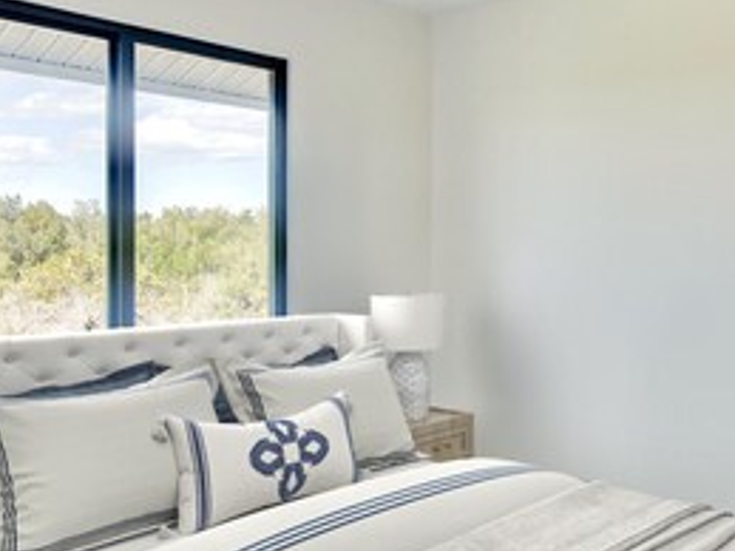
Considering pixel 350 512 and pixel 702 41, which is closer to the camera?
pixel 350 512

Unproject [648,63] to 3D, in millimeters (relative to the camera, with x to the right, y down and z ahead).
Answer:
(1253, -945, 3700)

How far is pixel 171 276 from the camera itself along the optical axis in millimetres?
3759

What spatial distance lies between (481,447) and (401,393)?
757mm

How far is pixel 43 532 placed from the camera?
2524mm

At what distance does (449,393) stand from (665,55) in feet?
6.69

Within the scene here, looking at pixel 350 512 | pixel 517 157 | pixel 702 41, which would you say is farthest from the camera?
pixel 517 157

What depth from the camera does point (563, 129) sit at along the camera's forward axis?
4046mm

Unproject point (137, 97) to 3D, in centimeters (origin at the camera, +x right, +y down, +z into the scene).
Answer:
(-88, -71, 369)

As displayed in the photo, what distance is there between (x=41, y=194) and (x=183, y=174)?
0.59 m

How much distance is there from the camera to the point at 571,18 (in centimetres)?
400

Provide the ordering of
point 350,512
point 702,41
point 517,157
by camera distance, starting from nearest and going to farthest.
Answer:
point 350,512 → point 702,41 → point 517,157

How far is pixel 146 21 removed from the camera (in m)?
3.62

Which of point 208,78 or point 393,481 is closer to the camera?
point 393,481

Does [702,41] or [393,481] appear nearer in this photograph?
[393,481]

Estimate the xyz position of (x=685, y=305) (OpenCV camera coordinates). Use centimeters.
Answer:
(138, 13, 359)

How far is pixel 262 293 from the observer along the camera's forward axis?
13.4 feet

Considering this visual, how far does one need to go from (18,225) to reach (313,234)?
4.17 ft

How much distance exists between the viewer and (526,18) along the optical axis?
4.19 metres

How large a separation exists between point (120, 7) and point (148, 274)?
3.38ft

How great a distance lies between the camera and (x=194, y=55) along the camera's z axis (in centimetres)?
384

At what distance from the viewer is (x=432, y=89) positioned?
15.4ft

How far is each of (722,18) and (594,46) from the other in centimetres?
64
